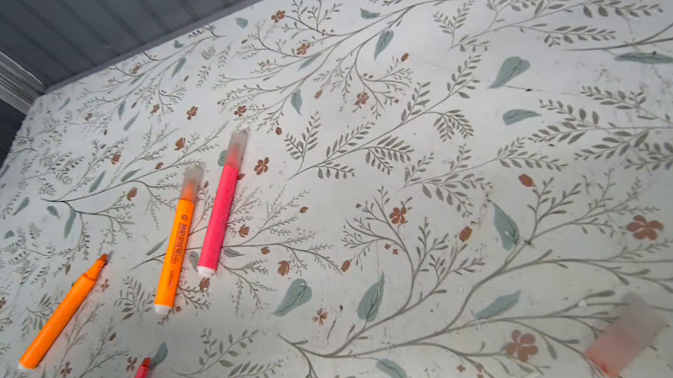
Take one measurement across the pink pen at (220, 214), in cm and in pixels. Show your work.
Real size: about 13.5 cm
Endpoints: (205, 276), (241, 130)
Size in the image = sqrt((241 - 205)^2 + (276 - 130)^2) = 150 px
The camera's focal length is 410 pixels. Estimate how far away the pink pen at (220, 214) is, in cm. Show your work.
Depth = focal length * real size / size in the image = 410 * 13.5 / 150 = 36.9 cm
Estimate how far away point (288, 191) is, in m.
0.354
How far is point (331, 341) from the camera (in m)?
0.276
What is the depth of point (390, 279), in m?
0.277
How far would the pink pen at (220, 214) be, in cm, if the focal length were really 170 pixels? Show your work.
Depth = focal length * real size / size in the image = 170 * 13.5 / 150 = 15.3 cm
